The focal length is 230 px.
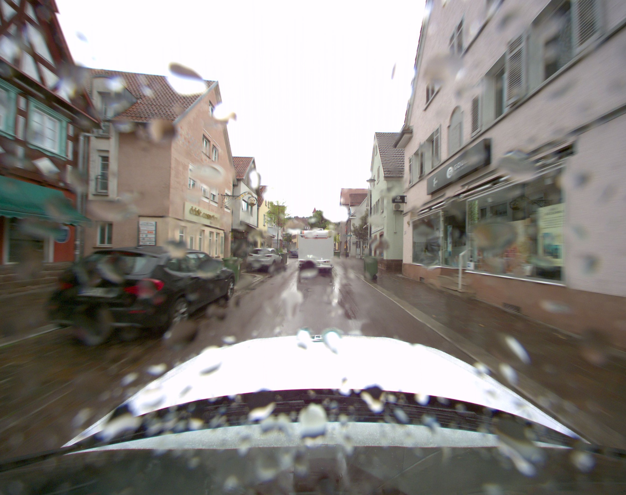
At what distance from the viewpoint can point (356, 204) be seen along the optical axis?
4066 cm

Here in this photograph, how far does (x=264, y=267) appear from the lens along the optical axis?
14.5 metres

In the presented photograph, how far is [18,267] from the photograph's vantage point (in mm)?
6540

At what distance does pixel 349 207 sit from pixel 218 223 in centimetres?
3050

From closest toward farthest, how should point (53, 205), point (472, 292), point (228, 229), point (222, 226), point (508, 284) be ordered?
point (508, 284)
point (472, 292)
point (53, 205)
point (222, 226)
point (228, 229)

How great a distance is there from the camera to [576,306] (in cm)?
394

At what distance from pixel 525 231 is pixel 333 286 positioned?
9.84 metres

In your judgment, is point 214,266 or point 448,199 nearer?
point 214,266

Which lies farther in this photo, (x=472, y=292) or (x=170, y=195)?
(x=170, y=195)

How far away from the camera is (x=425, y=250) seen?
1151 cm

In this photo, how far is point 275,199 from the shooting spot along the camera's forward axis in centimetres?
2291

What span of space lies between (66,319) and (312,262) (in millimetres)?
11232

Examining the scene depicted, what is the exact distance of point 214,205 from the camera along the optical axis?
17548mm

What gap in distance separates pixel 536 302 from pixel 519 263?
1412 mm

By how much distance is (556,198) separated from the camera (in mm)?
4120

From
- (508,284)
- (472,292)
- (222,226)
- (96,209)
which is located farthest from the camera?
(222,226)

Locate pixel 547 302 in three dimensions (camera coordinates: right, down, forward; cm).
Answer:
(436, 104, 444)

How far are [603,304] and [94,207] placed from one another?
58.0 feet

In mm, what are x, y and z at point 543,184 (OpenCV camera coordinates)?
(5243, -1408, 5438)

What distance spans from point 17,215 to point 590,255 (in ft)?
39.6

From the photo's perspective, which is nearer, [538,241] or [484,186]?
[538,241]

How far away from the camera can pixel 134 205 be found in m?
11.9

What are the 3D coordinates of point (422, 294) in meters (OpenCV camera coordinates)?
(3.22, 1.46, 7.20)
